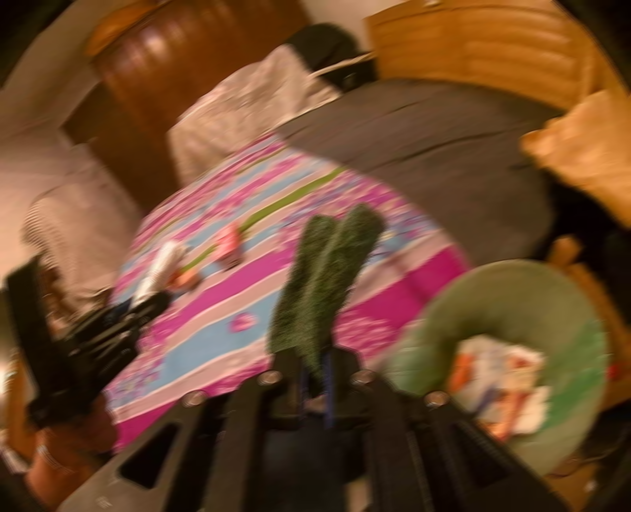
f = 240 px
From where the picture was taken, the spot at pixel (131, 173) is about 2.013 metres away.
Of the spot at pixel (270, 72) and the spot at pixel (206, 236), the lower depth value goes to the spot at pixel (206, 236).
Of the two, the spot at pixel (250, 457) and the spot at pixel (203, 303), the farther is the spot at pixel (203, 303).
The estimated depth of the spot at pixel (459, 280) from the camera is 0.237 metres.
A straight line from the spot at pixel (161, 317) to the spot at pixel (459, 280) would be 0.615 metres long.
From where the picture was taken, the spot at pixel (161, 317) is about 0.508 metres away.
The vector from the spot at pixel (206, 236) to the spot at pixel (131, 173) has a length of 2.404 metres.
